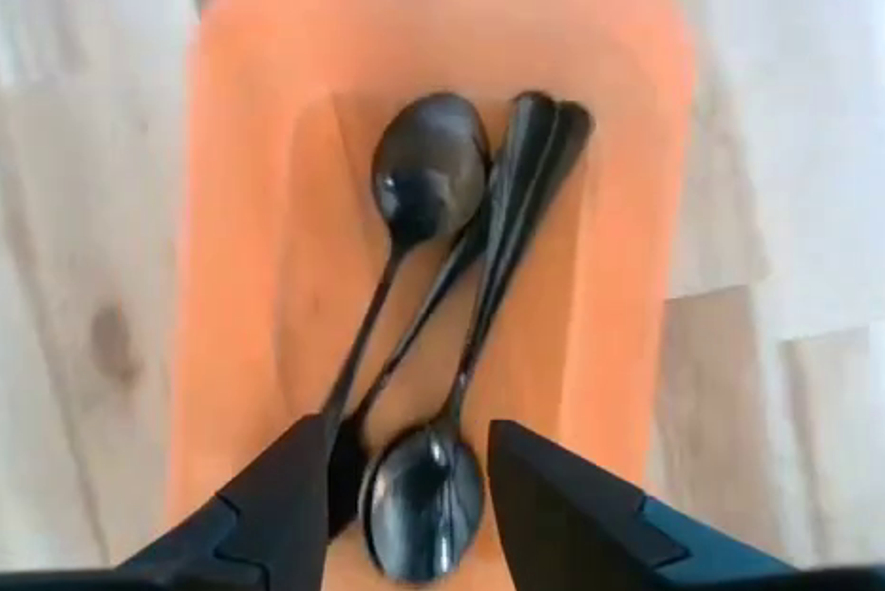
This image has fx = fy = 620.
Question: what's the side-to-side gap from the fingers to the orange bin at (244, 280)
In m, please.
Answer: 0.057 to the left

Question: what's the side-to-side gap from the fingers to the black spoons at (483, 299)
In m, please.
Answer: 0.031 to the right

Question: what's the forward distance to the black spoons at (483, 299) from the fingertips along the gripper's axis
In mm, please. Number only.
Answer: 115

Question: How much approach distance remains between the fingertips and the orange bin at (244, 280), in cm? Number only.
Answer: 13.1

